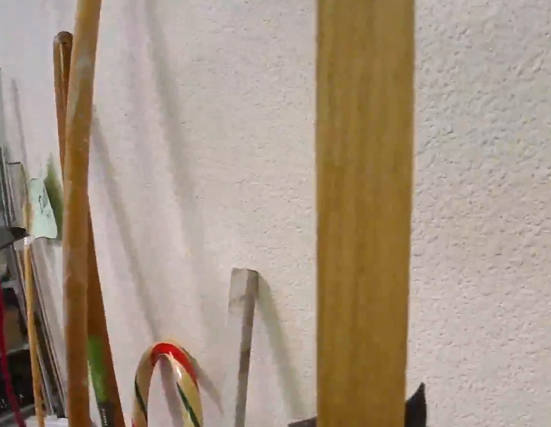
Looking at pixel column 520, row 226 and pixel column 395, row 362, the one further back is pixel column 520, row 226.
The camera's distance to pixel column 20, row 359 is greater than its distance to pixel column 277, row 248 by 31.4 in.
Measured point to point, pixel column 395, row 362 and pixel column 165, row 350 are 21.9 in apart.
Pixel column 165, row 350 sits 24.0 in from the camera.
The estimated depth of pixel column 312, row 180 from the camera is 14.8 in.
Measured from the camera, pixel column 395, row 347 is 3.9 in away.
